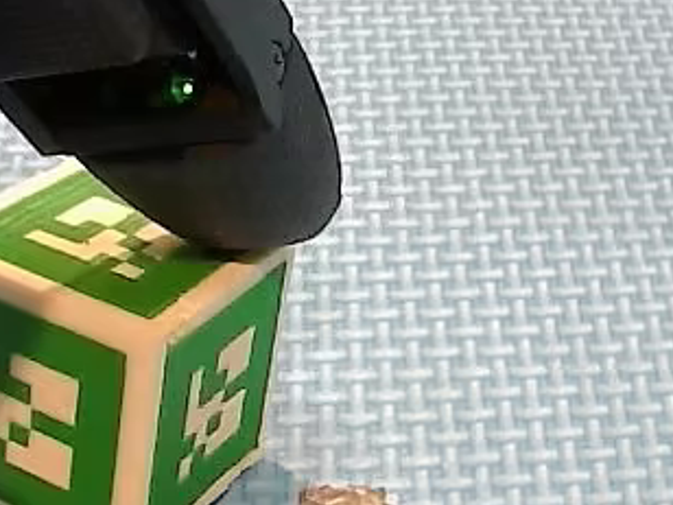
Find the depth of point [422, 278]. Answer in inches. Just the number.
8.4
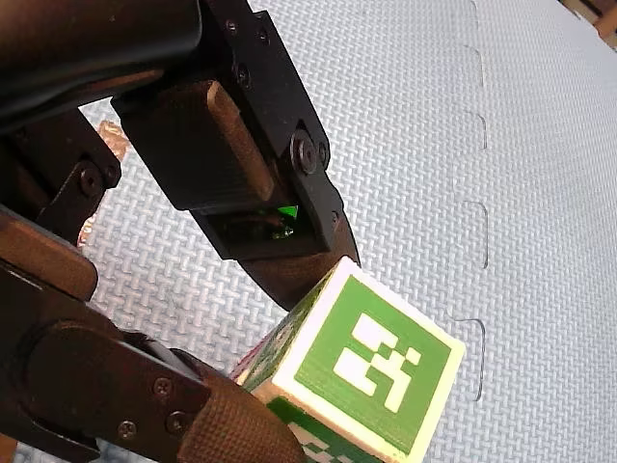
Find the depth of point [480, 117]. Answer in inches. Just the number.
13.7
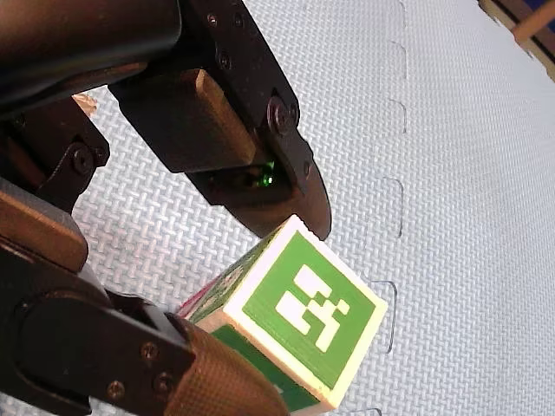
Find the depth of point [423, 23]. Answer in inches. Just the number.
17.5
